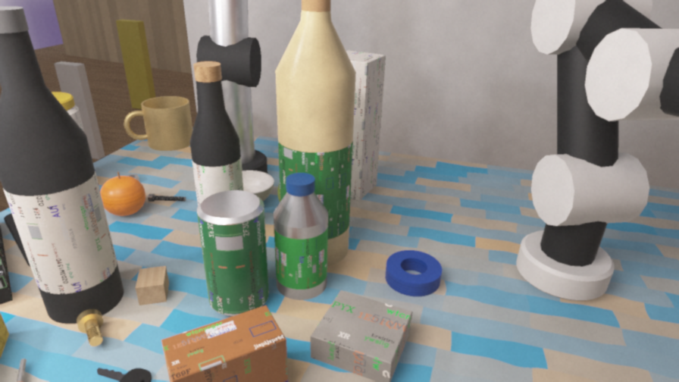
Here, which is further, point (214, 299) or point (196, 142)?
point (196, 142)

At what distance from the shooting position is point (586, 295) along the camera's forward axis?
0.517 metres

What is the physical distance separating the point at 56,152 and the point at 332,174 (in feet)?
0.872

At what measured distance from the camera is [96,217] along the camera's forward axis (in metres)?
0.449

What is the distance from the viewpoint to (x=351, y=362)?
0.419m

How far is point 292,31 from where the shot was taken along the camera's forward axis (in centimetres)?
99.6

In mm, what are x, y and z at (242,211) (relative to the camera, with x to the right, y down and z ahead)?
(-94, 20, 444)

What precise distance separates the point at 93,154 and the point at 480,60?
7.865 feet

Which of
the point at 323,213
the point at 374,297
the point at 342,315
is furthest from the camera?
the point at 374,297

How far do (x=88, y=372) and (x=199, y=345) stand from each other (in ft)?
0.438

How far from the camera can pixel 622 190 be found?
1.558 ft

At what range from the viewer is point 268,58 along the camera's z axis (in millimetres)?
1038

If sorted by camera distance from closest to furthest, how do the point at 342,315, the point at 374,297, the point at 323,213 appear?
the point at 342,315 < the point at 323,213 < the point at 374,297

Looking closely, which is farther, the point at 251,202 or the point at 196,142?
the point at 196,142

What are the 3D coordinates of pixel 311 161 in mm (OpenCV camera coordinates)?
(-31, -33, 500)

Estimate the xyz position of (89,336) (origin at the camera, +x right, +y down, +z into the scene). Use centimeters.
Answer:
(-23.9, 13.9, 43.6)

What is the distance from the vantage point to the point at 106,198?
632 millimetres

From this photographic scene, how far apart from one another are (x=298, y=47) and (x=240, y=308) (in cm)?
27.7

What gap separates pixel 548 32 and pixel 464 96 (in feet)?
1.521

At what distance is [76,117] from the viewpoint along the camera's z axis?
2.207ft

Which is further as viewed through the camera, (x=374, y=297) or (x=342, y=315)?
(x=374, y=297)

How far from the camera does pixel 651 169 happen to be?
927 mm

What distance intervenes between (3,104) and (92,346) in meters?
0.237
